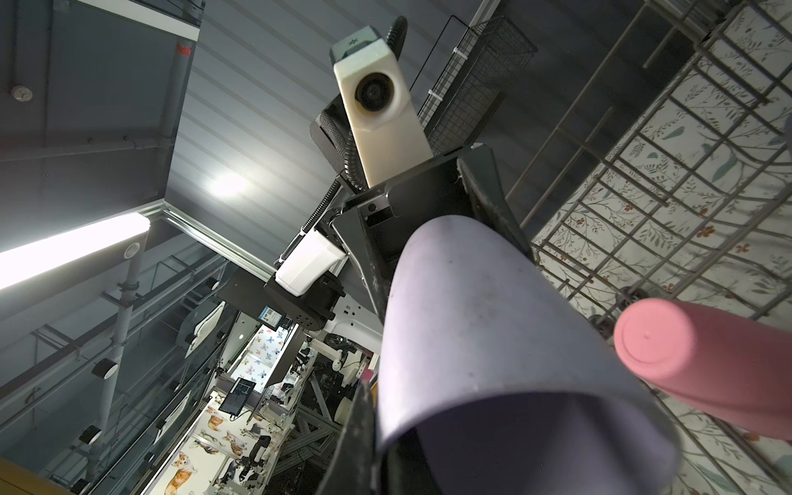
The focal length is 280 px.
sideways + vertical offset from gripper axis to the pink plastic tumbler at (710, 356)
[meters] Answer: 0.220 meters right, 0.060 meters down
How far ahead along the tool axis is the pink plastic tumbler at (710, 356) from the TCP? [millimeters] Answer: 75 millimeters
